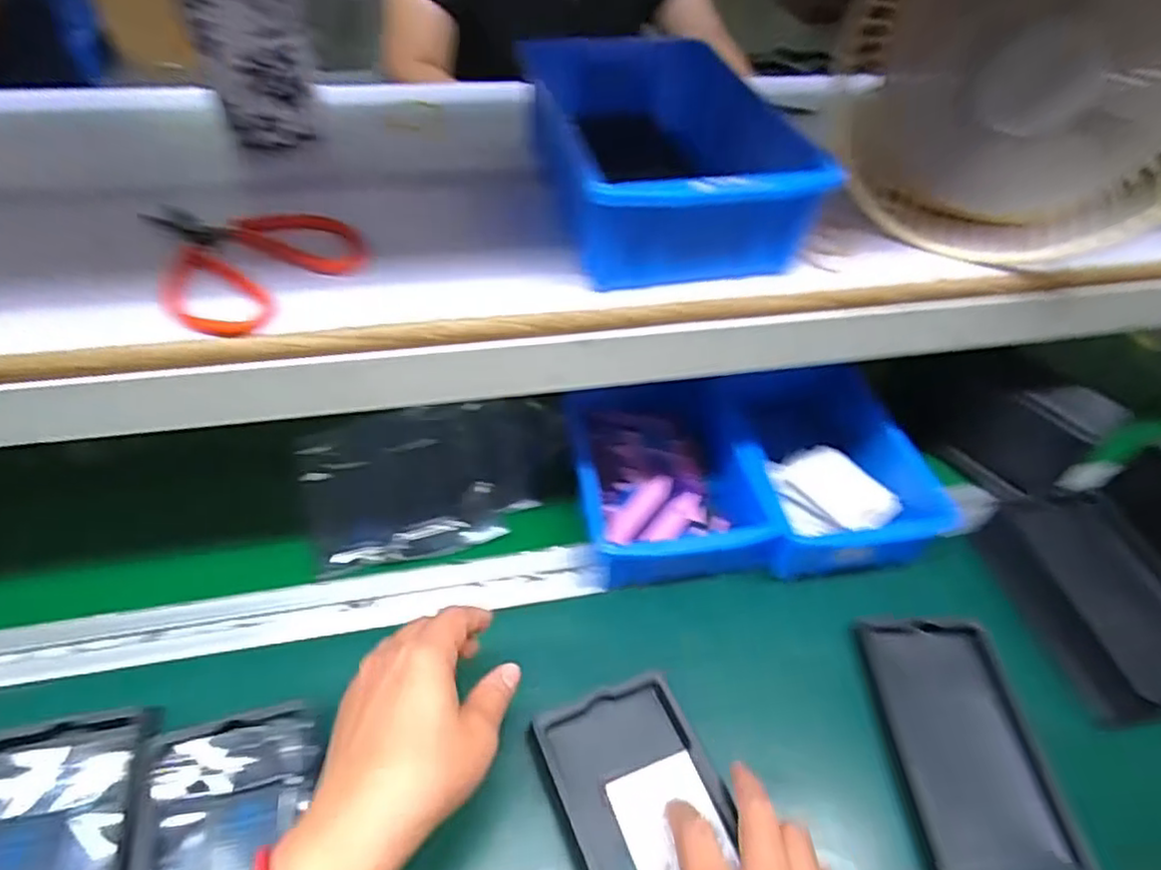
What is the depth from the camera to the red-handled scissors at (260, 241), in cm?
35.5
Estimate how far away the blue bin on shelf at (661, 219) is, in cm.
40.1
